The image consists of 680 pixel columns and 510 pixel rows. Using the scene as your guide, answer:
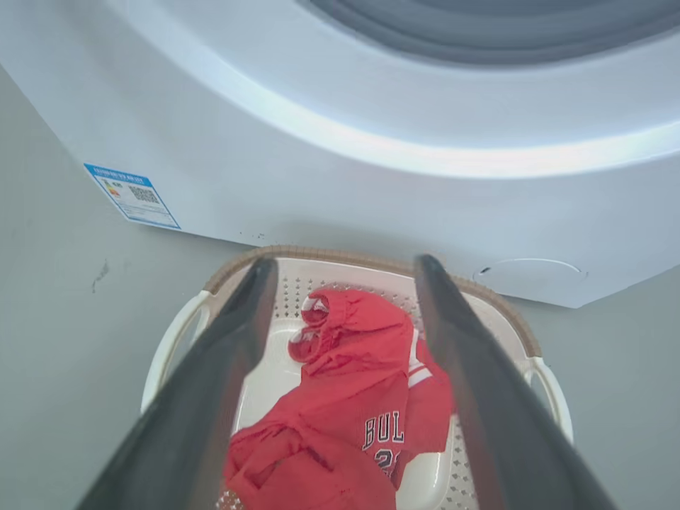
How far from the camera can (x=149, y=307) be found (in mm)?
445

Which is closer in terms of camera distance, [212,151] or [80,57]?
[80,57]

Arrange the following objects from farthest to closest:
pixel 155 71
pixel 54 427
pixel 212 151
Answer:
pixel 54 427
pixel 212 151
pixel 155 71

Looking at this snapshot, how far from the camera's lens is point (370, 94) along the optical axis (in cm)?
24.6

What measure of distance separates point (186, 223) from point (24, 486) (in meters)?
0.323

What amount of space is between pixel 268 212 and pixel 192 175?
0.267ft

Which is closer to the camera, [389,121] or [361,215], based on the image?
[389,121]

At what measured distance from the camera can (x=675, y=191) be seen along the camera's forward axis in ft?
0.791

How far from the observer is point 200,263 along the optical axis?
47.2cm

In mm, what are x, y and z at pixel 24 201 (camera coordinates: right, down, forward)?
(-446, -76, 496)

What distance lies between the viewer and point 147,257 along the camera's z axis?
471mm

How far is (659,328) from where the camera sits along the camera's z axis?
49.6 centimetres

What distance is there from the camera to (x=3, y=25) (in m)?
0.226

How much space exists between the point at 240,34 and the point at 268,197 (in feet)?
0.506

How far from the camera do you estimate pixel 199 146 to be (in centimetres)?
30.2

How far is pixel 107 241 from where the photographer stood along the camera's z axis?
1.564ft

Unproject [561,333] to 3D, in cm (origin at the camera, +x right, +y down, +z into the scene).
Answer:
(31.1, 11.2, 48.1)

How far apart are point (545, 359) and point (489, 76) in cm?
40.0

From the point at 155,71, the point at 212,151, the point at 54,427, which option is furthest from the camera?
the point at 54,427

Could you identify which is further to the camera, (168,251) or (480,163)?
(168,251)

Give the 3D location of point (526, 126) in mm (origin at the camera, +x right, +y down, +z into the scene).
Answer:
(134, -92, 242)

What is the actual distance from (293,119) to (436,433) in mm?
309

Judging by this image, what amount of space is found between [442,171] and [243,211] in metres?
0.217
